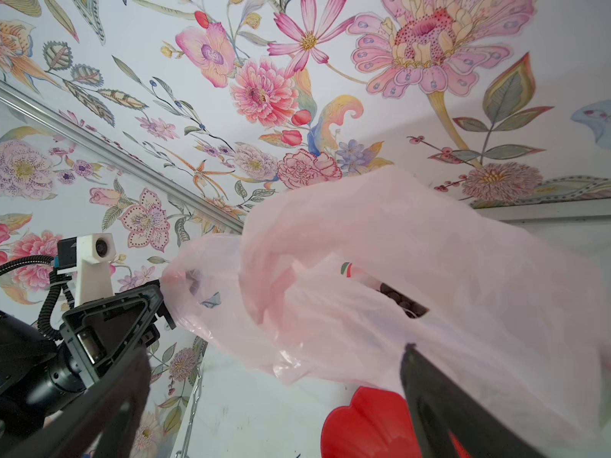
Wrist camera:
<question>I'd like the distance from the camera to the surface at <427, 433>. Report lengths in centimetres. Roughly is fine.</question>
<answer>9 cm</answer>
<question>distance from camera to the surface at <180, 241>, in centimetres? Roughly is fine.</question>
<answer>78 cm</answer>
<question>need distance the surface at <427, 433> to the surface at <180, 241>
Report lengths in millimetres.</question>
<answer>825 mm</answer>
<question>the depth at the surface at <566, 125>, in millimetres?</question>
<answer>329 mm</answer>
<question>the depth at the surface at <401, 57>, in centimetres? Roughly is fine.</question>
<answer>29 cm</answer>
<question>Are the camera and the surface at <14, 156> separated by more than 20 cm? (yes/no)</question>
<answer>yes</answer>
